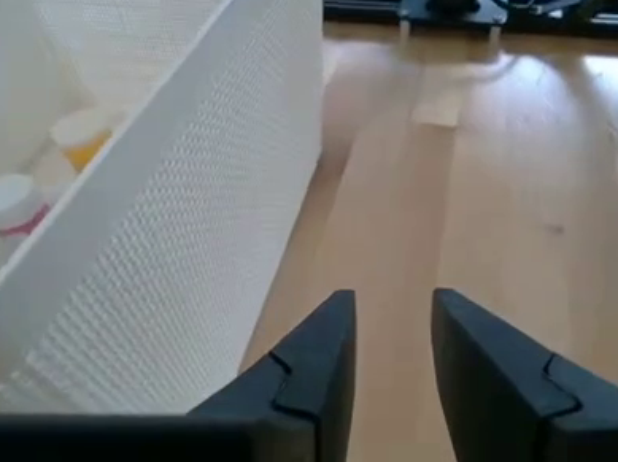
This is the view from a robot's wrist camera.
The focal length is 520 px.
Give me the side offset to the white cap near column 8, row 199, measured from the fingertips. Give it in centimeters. 23.7 cm left
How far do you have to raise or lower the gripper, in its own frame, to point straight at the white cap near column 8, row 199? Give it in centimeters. 4.5 cm down
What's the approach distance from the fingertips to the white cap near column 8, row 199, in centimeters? about 23.2 cm
